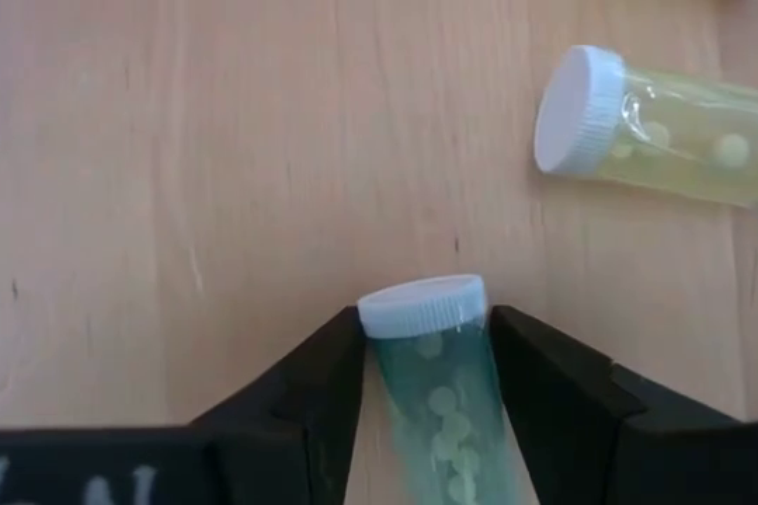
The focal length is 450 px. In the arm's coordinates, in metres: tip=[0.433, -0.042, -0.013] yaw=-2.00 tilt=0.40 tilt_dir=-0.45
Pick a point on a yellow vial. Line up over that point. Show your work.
Yellow vial: at (692, 138)
Spot straight below the gripper: (436, 329)
Offset right in the image ≈ 0.046 m
Offset up in the image ≈ 0.039 m
Image right, in the arm's axes = (cos(yaw), sin(yaw)) = (cos(-2.00), sin(-2.00)) = (-0.416, -0.909)
Image up, in the arm's axes = (-sin(yaw), cos(yaw)) = (0.909, -0.416)
Move = offset right × image right + offset up × image up = 0.046 × (-0.416, -0.909) + 0.039 × (0.909, -0.416) = (0.016, -0.058) m
Goal = tip + move = (0.433, -0.042) + (0.016, -0.058) = (0.449, -0.100) m
Distance to move = √(0.016² + (-0.058)²) = 0.060 m
Lined up before the move (within 0.02 m)? 0.060 ≥ 0.02, so no
